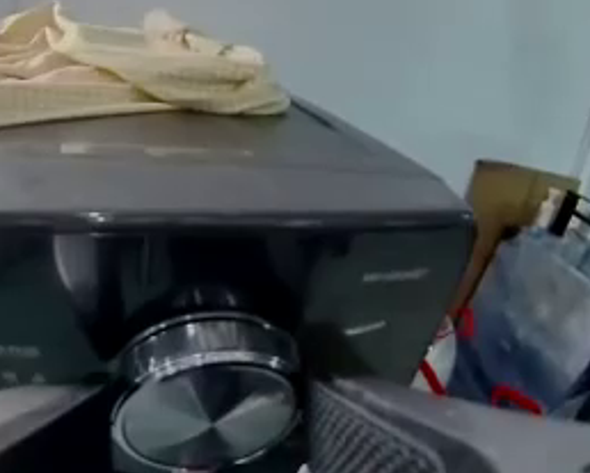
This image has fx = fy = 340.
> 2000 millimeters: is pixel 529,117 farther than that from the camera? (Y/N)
N
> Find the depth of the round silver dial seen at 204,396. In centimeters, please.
Around 10.4 centimeters
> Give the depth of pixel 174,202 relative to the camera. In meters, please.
Around 0.102 meters
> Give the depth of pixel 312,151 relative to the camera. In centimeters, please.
Around 16.2 centimeters
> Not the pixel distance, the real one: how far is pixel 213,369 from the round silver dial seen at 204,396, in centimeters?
Around 1.2 centimeters
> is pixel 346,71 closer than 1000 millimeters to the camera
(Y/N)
Y
